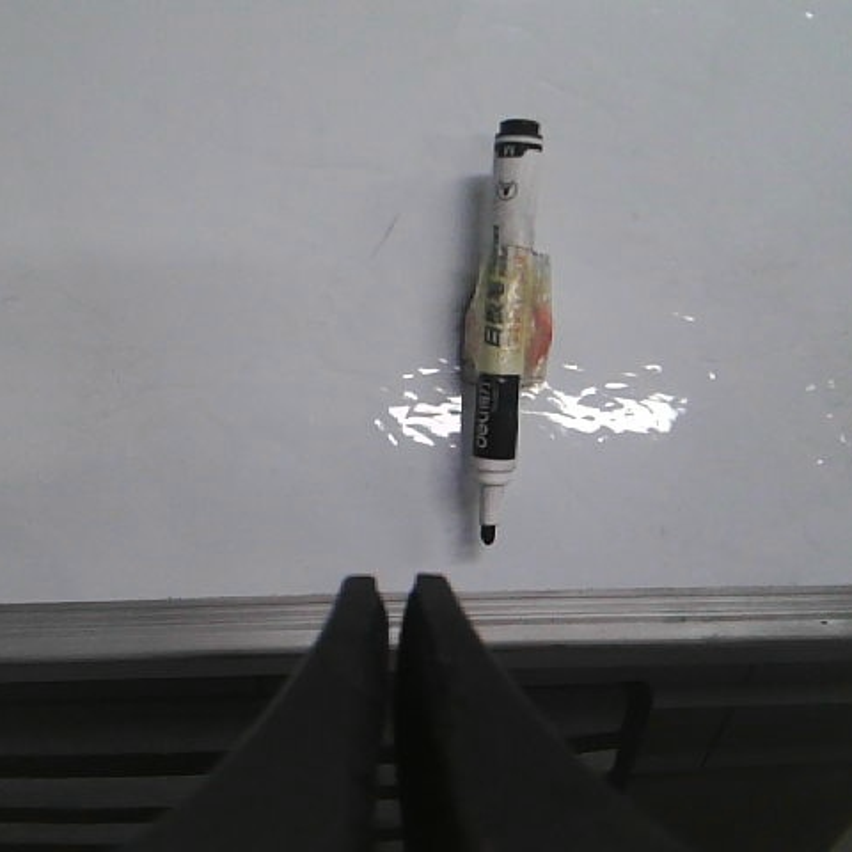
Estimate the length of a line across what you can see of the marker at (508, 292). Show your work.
Real size ≈ 13.4 cm
Edge pixels: (487, 544), (523, 119)
Apparent size = √((523 − 487)² + (544 − 119)²) = 427 px
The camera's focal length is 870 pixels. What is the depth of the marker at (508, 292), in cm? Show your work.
Distance = focal length × real size ÷ apparent size = 870 × 13.4 ÷ 427 = 27.3 cm
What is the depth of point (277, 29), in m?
0.29
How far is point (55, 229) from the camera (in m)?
0.29
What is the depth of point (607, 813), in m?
0.07
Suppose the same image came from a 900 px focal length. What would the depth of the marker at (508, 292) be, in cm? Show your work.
Distance = focal length × real size ÷ apparent size = 900 × 13.4 ÷ 427 = 28.2 cm
